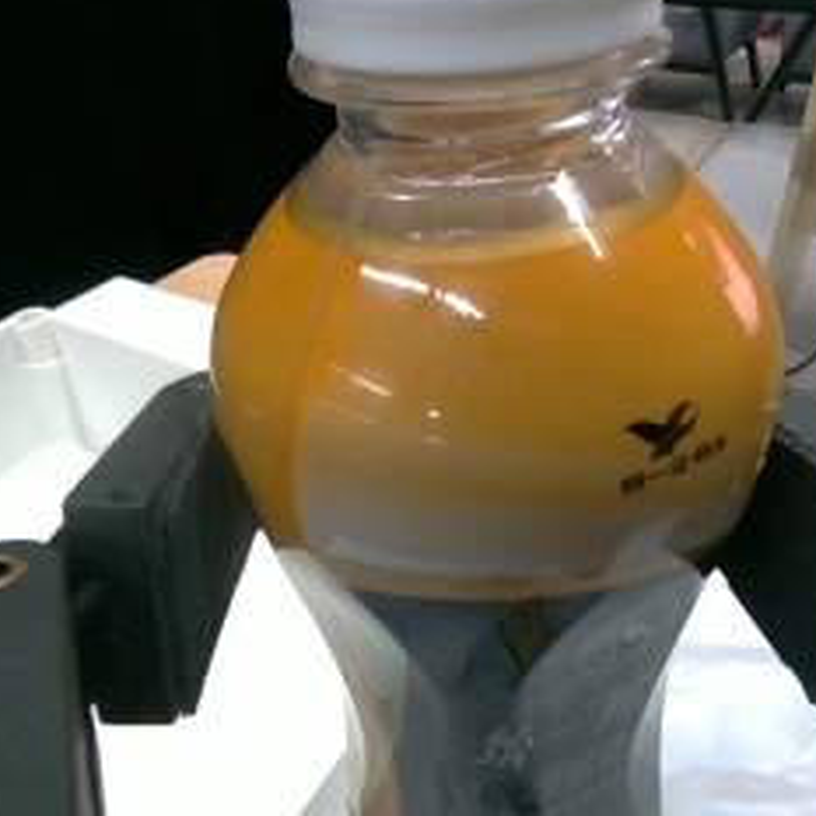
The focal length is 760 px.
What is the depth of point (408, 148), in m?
0.07
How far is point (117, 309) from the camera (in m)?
0.59
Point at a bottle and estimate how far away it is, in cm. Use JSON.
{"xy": [499, 323], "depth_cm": 6.5}
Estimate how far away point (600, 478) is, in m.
0.07
